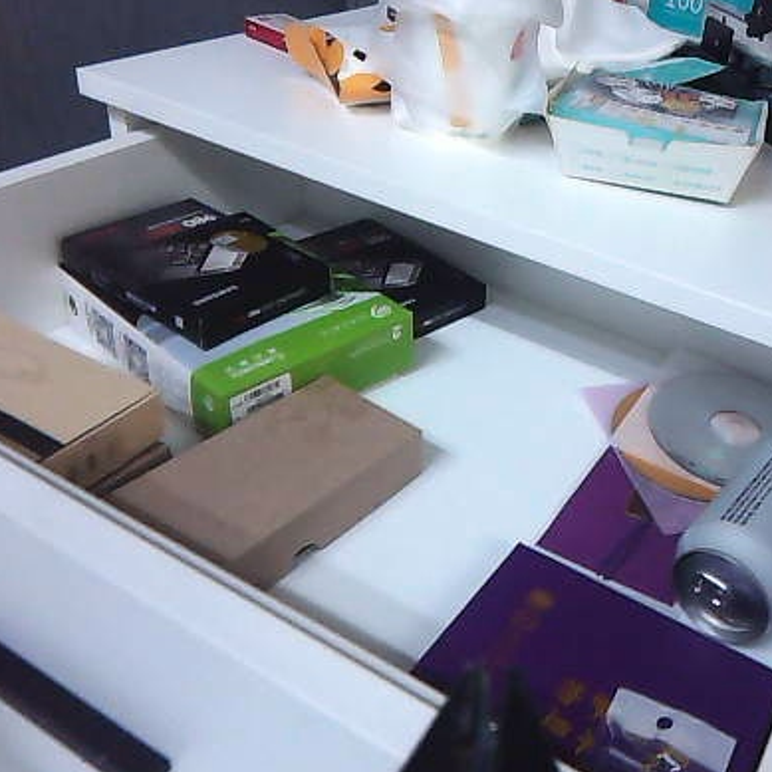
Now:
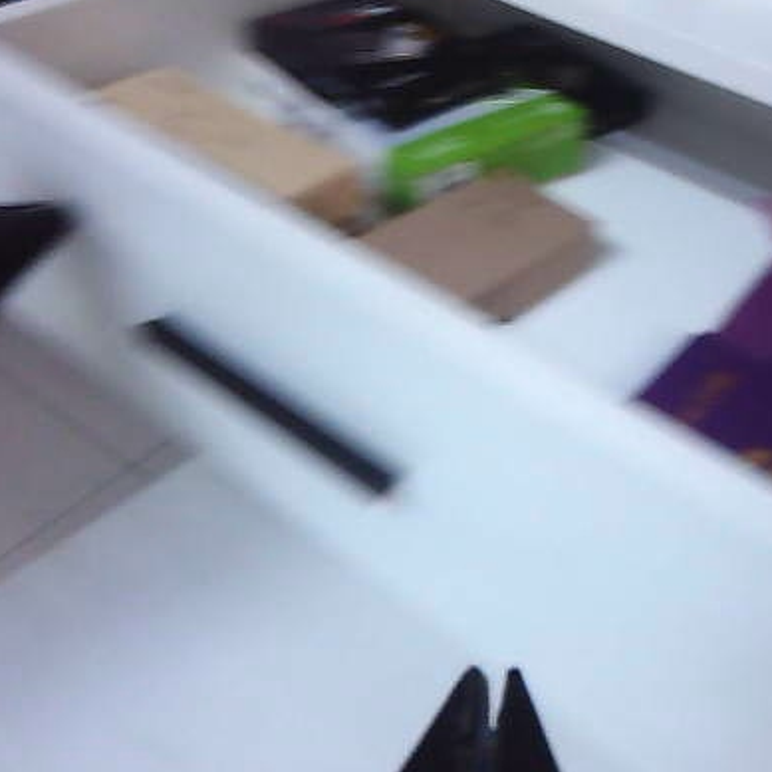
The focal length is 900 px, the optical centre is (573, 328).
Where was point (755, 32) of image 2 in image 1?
[593, 223]
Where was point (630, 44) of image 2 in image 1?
[480, 236]
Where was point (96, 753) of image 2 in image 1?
out of view
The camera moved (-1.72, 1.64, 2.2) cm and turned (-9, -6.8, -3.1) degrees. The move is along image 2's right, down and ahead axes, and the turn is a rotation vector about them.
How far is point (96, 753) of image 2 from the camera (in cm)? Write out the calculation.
Same point in image 1: out of view, so can't triangulate
Depth by eye ≈ 47.6 cm
